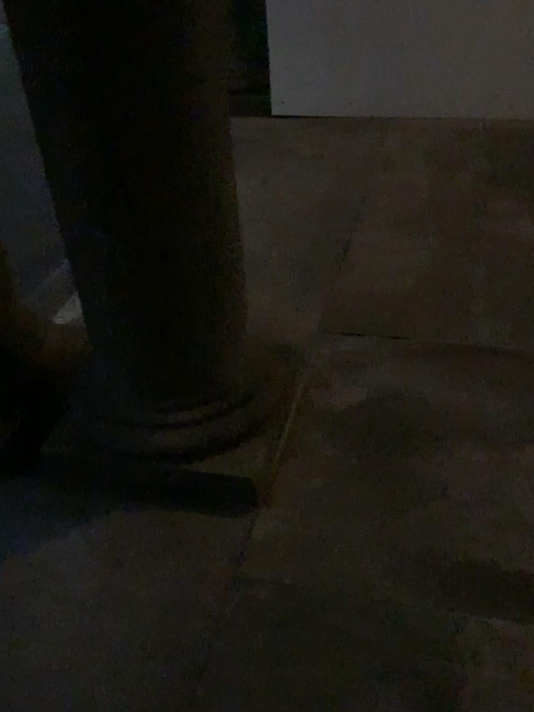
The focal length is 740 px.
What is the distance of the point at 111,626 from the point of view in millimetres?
1568

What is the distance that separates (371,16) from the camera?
383cm

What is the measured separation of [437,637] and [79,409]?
1054mm

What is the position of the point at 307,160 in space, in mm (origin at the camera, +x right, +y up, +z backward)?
(203, 979, -3713)

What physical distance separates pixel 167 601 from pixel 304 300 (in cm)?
128

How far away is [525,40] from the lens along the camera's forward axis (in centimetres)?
372

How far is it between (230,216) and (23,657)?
104 centimetres

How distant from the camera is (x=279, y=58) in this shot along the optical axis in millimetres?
4073

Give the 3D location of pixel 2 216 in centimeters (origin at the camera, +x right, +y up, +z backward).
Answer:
(-142, 75, -400)

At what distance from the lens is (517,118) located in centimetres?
394

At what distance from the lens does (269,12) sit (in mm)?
3946

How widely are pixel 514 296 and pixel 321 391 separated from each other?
32.6 inches

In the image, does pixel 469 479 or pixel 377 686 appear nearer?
pixel 377 686

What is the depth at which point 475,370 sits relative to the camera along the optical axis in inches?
86.9

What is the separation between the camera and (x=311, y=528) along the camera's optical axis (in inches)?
68.9

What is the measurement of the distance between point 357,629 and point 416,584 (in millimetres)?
174

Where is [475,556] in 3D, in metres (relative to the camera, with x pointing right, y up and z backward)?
(0.47, -0.45, -1.65)

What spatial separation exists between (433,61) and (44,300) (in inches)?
98.6

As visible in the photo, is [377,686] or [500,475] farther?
[500,475]

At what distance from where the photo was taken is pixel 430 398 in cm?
211
